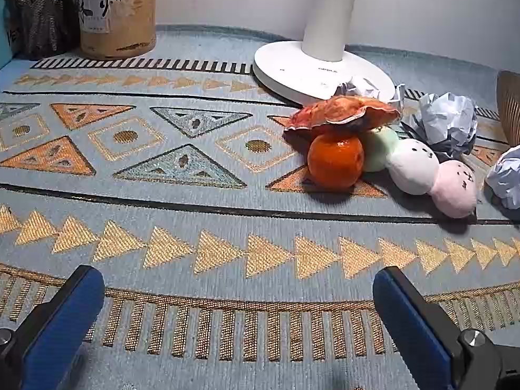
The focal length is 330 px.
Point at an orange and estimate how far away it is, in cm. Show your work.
Position in the image: (335, 157)
Edges: (331, 189), (339, 134)
Size in pixels = sqrt((339 - 331)**2 + (189 - 134)**2) = 56 px
Real size ~ 3.5 cm
Distance = focal length * real size / size in pixels = 330 * 3.5 / 56 = 20.6 cm
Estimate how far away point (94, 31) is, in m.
0.317
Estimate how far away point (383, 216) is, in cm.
19.8
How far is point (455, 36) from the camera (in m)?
0.379
